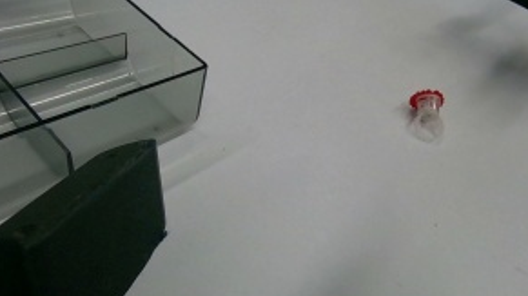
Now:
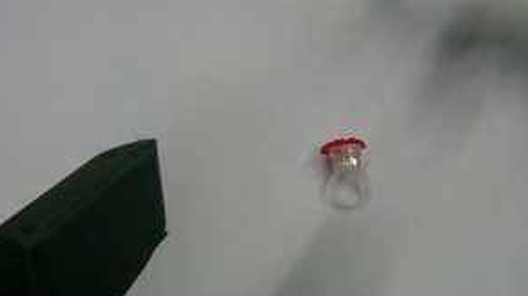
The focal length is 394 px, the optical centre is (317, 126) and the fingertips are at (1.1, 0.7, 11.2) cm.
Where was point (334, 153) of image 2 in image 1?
[421, 100]
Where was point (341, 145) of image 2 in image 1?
[427, 94]
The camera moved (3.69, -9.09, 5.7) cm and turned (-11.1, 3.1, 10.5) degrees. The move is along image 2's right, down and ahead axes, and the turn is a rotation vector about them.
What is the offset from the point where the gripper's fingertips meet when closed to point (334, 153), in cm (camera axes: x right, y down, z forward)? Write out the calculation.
In image 1: (421, 100)
Lens distortion: small
With the camera's turn undone = (421, 100) rotated by (11.1, -3.1, -10.5) degrees = (388, 5)
Parallax in y = 5 - 153 = -148 px
Pixels from centre = 5 - 126 = -121 px
Depth = (focal length · move down - pixels from centre · move ahead) / parallax = (394 · (-9.09) - (-121) · 5.7) / (-148) = (-3581.46 - (-689.7)) / (-148) = -2891.76 / (-148) = 19.5 cm
Right of the camera = (x - centre x) · depth / focal length = (334 - 317) · 19.5 / 394 = 0.8 cm
Down from the camera = (y - centre y) · depth / focal length = (153 - 126) · 19.5 / 394 = 1.3 cm
Offset = (right, down, depth) - fingertips = (0.8, 1.3, 19.5) - (1.1, 0.7, 11.2) = (-0.3, 0.6, 8.3) cm
If I closed now, would that point be between the fingertips? no
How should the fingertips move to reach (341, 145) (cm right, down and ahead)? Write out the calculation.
In image 1: (427, 94)
Lens distortion: small
With the camera's turn undone = (427, 94) rotated by (11.1, -3.1, -10.5) degrees = (393, -2)
Parallax in y = -2 - 145 = -147 px
Pixels from centre = -2 - 126 = -128 px
Depth = (focal length · move down - pixels from centre · move ahead) / parallax = (394 · (-9.09) - (-128) · 5.7) / (-147) = (-3581.46 - (-729.6)) / (-147) = -2851.86 / (-147) = 19.4 cm
Right of the camera = (x - centre x) · depth / focal length = (341 - 317) · 19.4 / 394 = 1.2 cm
Down from the camera = (y - centre y) · depth / focal length = (145 - 126) · 19.4 / 394 = 0.9 cm
Offset = (right, down, depth) - fingertips = (1.2, 0.9, 19.4) - (1.1, 0.7, 11.2) = (0.1, 0.2, 8.2) cm
If I closed now, would that point be between the fingertips? no
